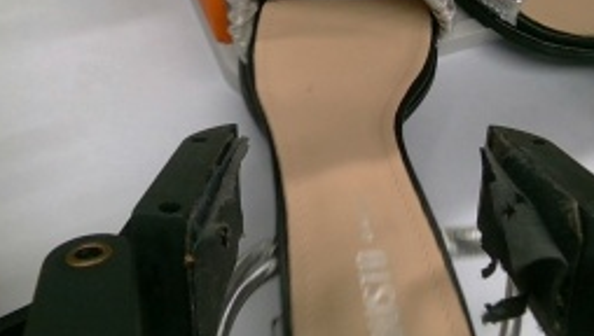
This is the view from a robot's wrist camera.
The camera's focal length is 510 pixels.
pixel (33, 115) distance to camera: 216 mm
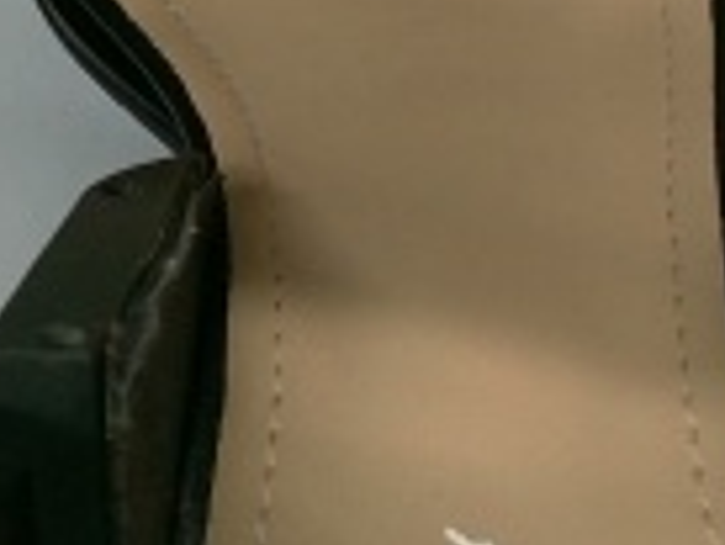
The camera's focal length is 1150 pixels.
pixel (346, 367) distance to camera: 89 mm
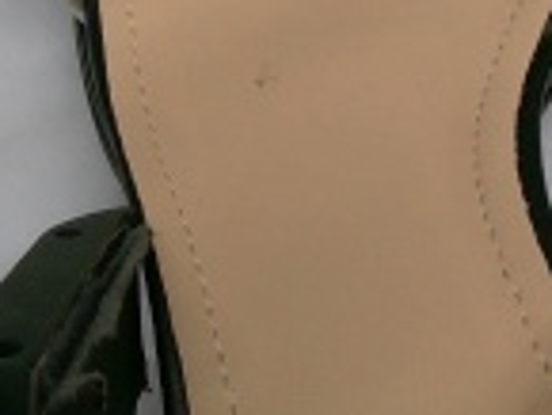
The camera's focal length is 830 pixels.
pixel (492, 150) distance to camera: 107 mm
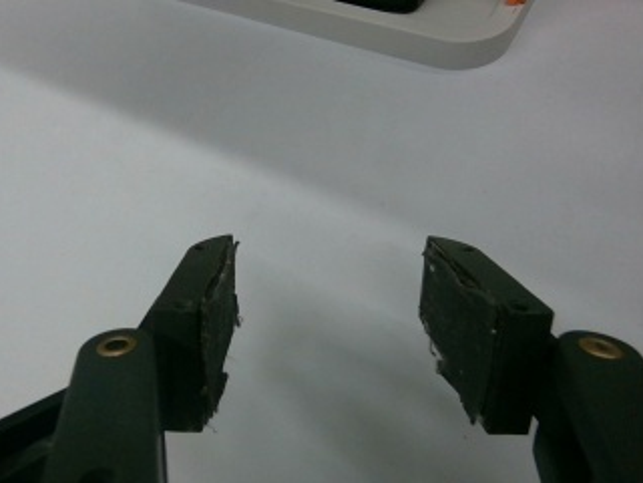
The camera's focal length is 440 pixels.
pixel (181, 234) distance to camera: 142 mm
